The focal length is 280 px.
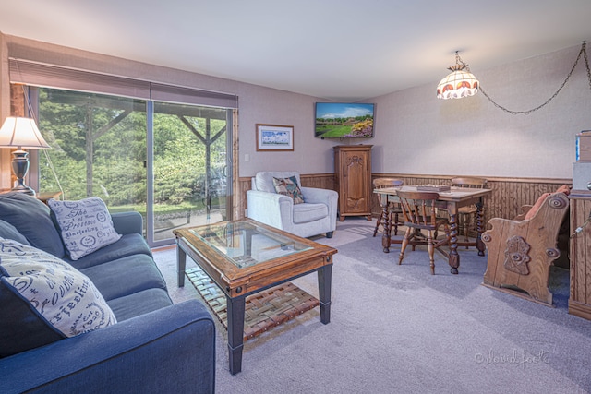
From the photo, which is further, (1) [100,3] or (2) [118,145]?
(2) [118,145]

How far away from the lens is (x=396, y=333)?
168 cm

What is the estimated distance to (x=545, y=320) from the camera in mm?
1788

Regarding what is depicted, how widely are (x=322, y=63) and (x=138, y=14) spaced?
1977mm

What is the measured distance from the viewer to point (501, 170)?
11.6ft

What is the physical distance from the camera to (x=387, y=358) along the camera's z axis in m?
1.47

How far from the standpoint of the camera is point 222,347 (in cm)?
159

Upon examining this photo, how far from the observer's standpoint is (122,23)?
2422 millimetres

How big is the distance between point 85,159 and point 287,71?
2624mm

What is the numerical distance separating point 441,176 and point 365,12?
273 centimetres

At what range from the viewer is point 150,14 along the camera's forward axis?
228 cm

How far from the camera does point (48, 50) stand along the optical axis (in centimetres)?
281

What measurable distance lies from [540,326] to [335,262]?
5.24ft

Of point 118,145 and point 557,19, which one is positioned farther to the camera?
point 118,145

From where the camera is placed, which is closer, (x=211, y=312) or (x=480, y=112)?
(x=211, y=312)

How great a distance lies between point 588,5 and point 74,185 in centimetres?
505

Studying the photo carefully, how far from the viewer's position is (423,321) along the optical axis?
1.80 m

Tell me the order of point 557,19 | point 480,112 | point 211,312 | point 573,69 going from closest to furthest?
point 211,312 → point 557,19 → point 573,69 → point 480,112

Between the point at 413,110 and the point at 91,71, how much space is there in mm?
4325

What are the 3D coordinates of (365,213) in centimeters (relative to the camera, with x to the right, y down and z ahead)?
(124, 29, 491)

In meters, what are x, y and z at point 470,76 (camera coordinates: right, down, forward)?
(1.81, -1.25, 2.87)

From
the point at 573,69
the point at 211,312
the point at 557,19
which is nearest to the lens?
the point at 211,312

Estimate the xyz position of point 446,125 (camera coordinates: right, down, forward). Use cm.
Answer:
(221, -104, 405)
